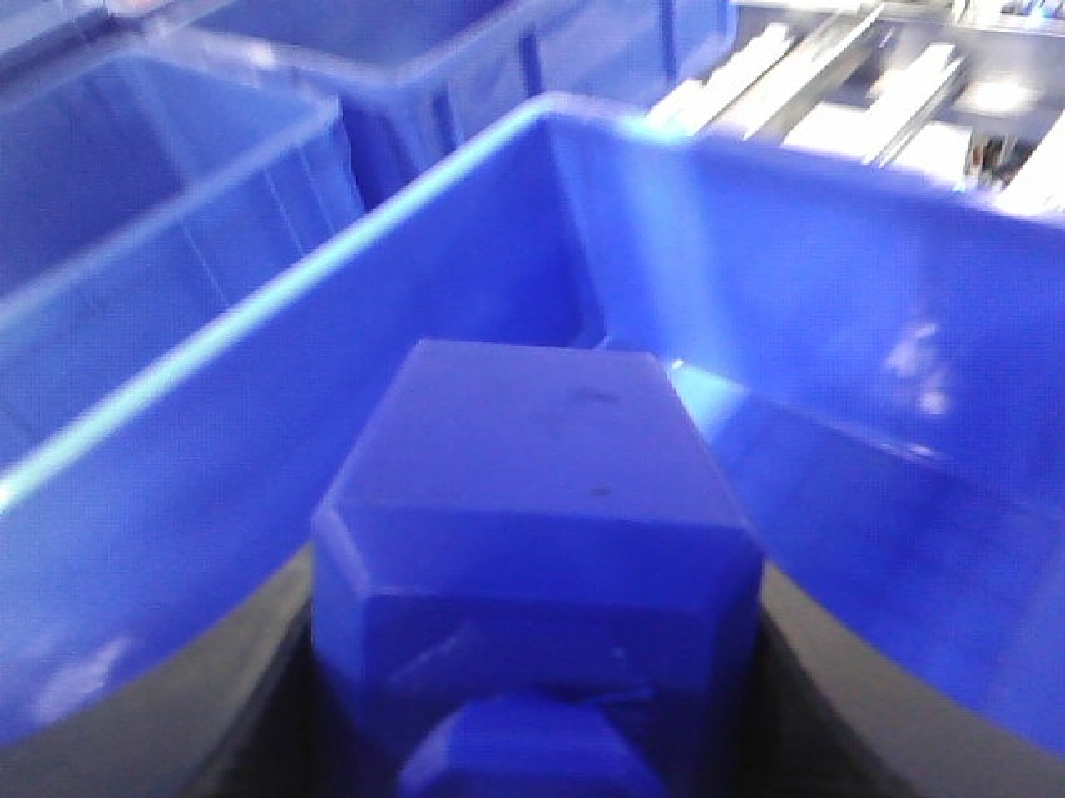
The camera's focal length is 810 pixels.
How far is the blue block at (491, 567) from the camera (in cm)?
8.5
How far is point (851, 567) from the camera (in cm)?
42.6
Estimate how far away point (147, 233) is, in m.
0.488
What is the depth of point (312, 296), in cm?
40.4
